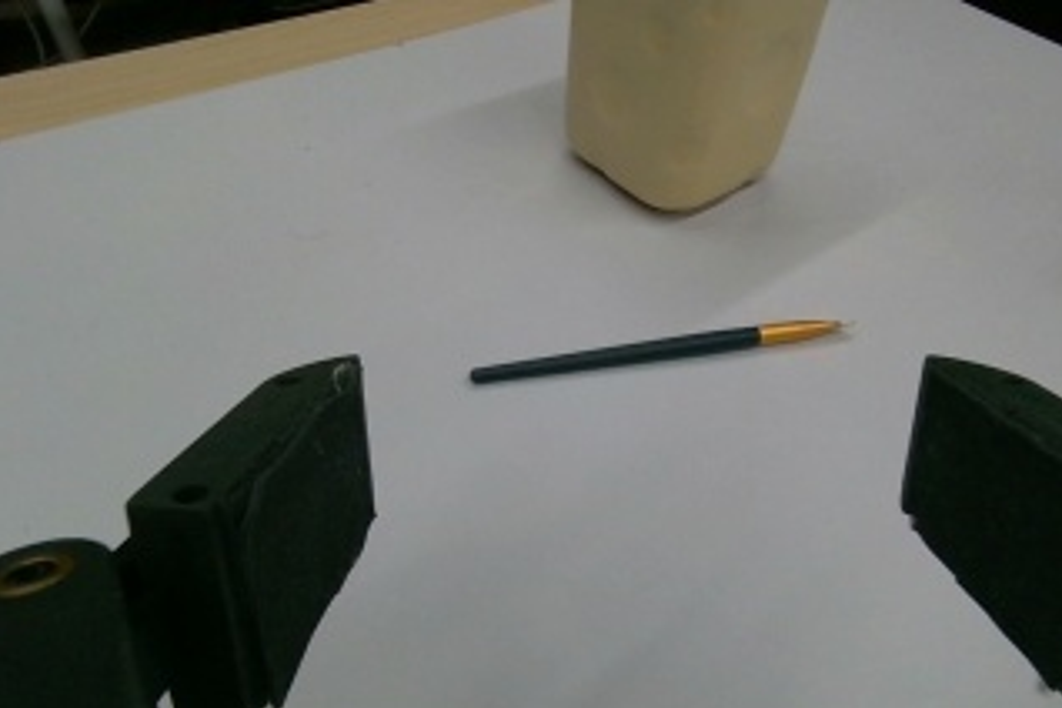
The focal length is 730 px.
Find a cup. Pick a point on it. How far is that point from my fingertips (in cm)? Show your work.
Where the fingertips would meet: pixel (656, 448), depth ≈ 11.4 cm
Cup: pixel (689, 88), depth ≈ 27.3 cm
Ahead = object depth - fingertip depth = 27.3 - 11.4 = 15.9 cm
Right of the fingertips ≈ 2.6 cm
Down from the fingertips ≈ -12.5 cm
Straight-line distance = sqrt(ahead^2 + right^2 + down^2) = sqrt(15.9^2 + 2.6^2 + (-12.5)^2) = 20.4 cm
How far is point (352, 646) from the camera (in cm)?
18.9
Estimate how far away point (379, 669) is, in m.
0.186
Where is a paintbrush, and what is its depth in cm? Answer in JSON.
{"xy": [656, 352], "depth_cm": 26.5}
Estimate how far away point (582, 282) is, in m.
0.291
